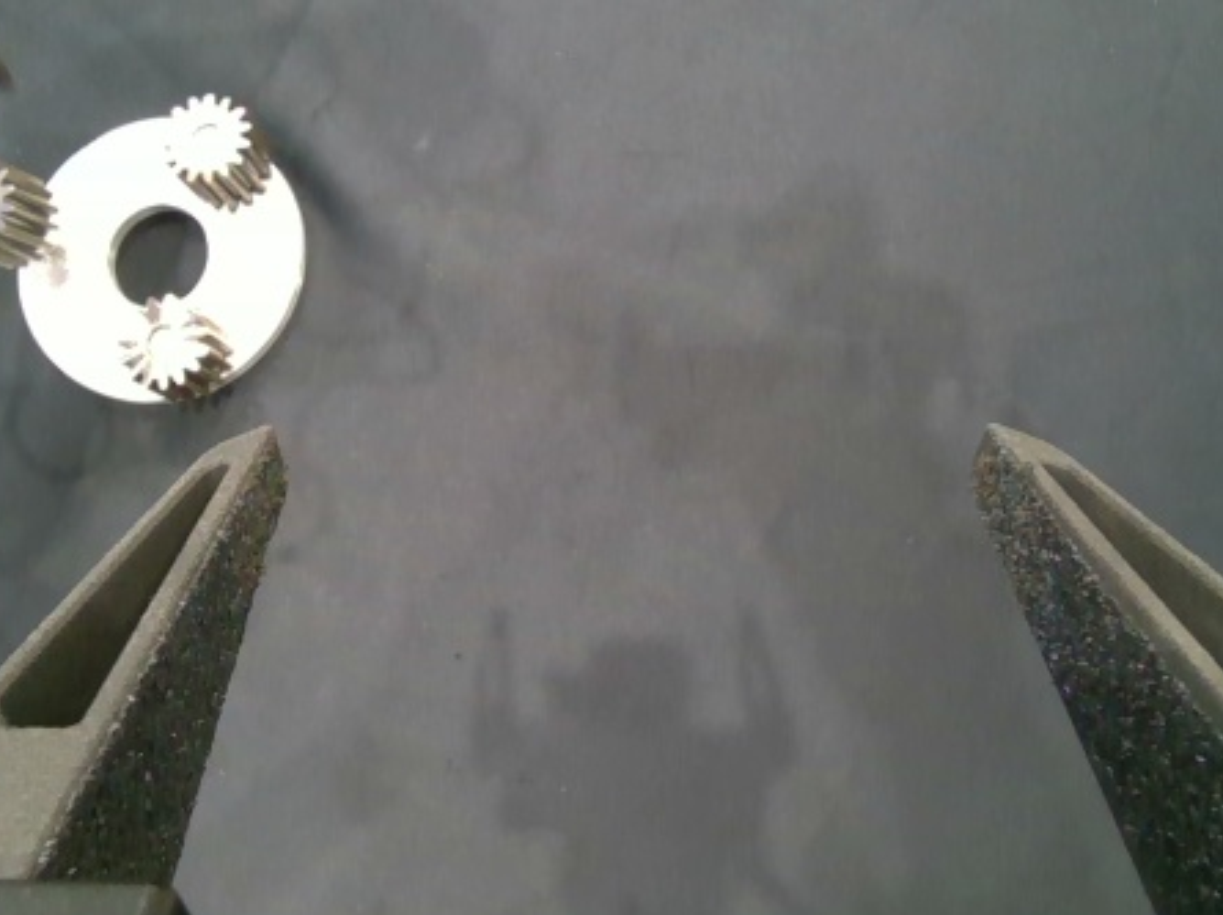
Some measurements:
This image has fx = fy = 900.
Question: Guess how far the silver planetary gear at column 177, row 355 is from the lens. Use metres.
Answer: 0.392 metres

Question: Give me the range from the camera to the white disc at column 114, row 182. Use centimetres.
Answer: 41.7 centimetres

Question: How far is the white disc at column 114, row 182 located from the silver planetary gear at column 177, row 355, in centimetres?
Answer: 9.8 centimetres

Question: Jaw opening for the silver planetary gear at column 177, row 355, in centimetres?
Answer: 4.3 centimetres

